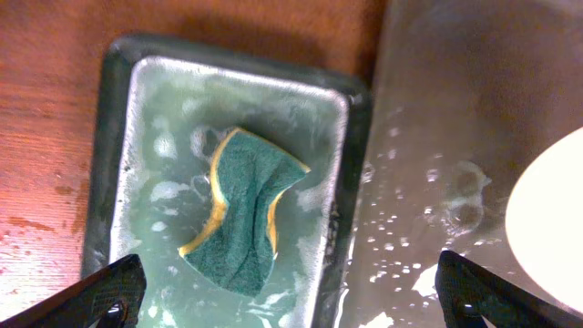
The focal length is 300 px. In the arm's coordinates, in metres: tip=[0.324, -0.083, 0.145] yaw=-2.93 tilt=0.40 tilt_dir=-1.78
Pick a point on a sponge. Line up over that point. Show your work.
Sponge: at (256, 169)
Spot straight below the gripper: (261, 193)
Error right in the picture ~ -0.004 m
Error up in the picture ~ 0.018 m
Picture right, in the arm's axes = (cos(yaw), sin(yaw)) = (cos(-2.93), sin(-2.93)) = (-0.978, -0.210)
Picture up, in the arm's axes = (-sin(yaw), cos(yaw)) = (0.210, -0.978)
Move = error right * picture right + error up * picture up = -0.004 * (-0.978, -0.210) + 0.018 * (0.210, -0.978) = (0.008, -0.017) m
Goal = tip + move = (0.324, -0.083) + (0.008, -0.017) = (0.332, -0.100) m
Length of the move = sqrt(0.008**2 + (-0.017)**2) = 0.019 m
Lined up before moving (within 0.02 m)? 0.019 < 0.02, so yes
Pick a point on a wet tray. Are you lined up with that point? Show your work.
Wet tray: at (185, 90)
Spot straight below the gripper: (261, 193)
Error right in the picture ~ -0.058 m
Error up in the picture ~ 0.079 m
Picture right, in the arm's axes = (cos(yaw), sin(yaw)) = (cos(-2.93), sin(-2.93)) = (-0.978, -0.210)
Picture up, in the arm's axes = (-sin(yaw), cos(yaw)) = (0.210, -0.978)
Move = error right * picture right + error up * picture up = -0.058 * (-0.978, -0.210) + 0.079 * (0.210, -0.978) = (0.073, -0.065) m
Goal = tip + move = (0.324, -0.083) + (0.073, -0.065) = (0.397, -0.148) m
Length of the move = sqrt(0.073**2 + (-0.065)**2) = 0.098 m
Lined up (within 0.02 m)? 0.098 >= 0.02, so no
